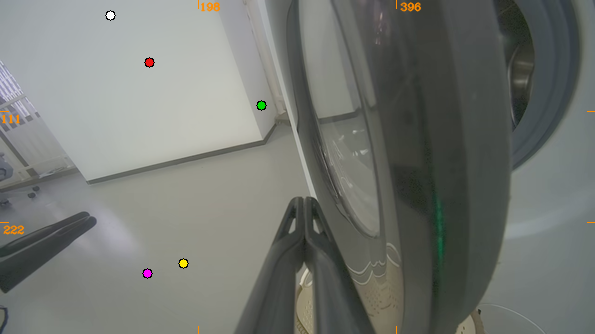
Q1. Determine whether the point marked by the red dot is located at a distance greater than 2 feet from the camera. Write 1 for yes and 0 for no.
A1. 1

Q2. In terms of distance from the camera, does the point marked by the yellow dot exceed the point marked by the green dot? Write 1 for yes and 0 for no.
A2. 0

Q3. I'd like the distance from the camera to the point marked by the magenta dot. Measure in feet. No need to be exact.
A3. Around 3 feet.

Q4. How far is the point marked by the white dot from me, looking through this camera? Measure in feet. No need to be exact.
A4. Around 5 feet.

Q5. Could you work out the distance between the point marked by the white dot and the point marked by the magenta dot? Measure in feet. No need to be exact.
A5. Around 5 feet.

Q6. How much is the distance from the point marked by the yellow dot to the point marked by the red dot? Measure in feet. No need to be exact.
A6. Around 4 feet.

